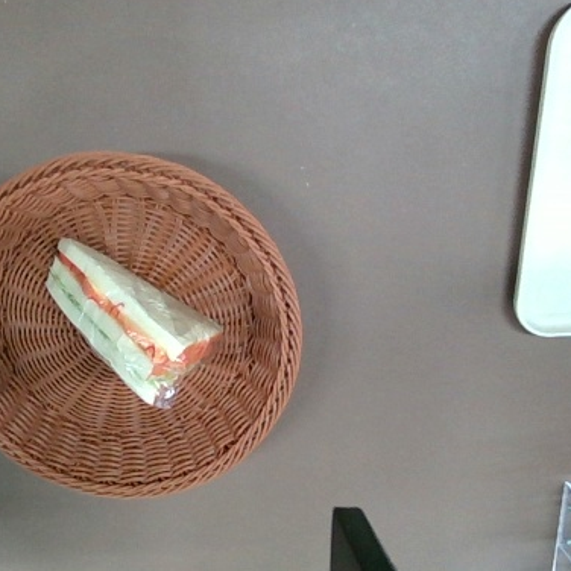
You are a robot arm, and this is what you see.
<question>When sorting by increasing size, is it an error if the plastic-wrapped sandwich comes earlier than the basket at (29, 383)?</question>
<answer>No</answer>
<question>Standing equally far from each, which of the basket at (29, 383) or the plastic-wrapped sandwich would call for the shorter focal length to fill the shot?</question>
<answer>The basket</answer>
